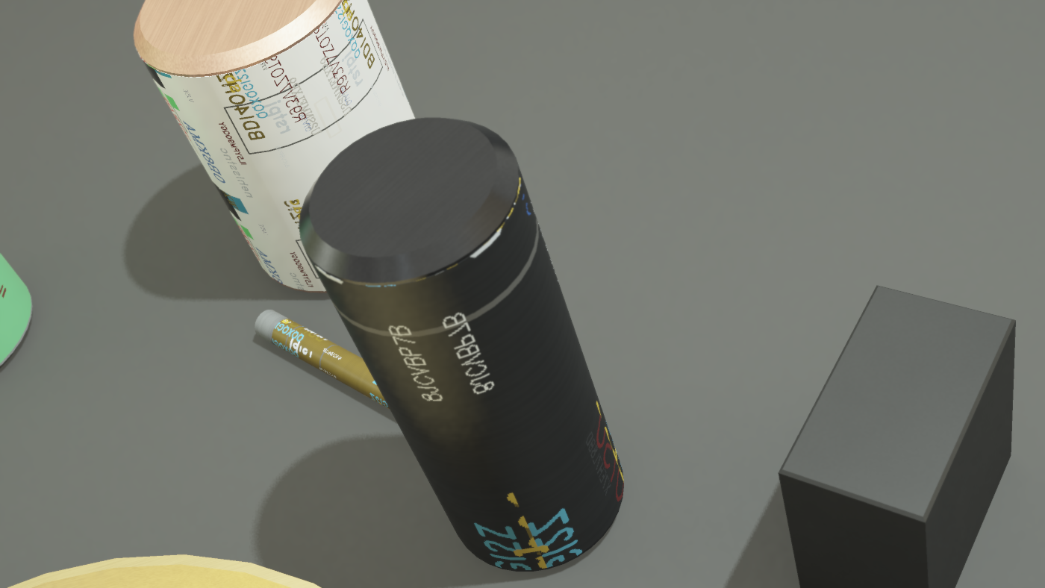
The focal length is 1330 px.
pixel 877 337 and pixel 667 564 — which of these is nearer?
pixel 877 337

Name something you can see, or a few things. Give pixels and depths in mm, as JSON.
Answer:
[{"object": "box", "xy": [902, 447], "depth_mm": 311}]

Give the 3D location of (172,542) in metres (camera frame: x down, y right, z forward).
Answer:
(0.079, -0.112, 0.425)

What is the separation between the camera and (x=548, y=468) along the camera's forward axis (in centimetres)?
34.9

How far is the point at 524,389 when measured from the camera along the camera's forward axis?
0.325 m

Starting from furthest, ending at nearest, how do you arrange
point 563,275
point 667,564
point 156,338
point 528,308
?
point 156,338, point 563,275, point 667,564, point 528,308

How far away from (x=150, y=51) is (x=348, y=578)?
0.174 meters

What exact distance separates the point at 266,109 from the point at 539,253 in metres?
0.139

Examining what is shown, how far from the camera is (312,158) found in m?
0.431

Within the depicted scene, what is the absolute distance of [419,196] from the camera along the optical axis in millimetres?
300

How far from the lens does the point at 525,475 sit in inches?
13.63

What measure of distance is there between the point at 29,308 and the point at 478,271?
0.917 feet

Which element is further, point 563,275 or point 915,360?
point 563,275

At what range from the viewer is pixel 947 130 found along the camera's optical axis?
45.9 cm

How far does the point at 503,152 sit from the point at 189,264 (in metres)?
0.242

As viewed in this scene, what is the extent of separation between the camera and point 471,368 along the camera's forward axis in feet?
1.027

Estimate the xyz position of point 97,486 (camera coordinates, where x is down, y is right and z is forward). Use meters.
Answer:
(0.065, -0.143, 0.448)

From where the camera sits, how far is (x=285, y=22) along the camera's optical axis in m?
0.404
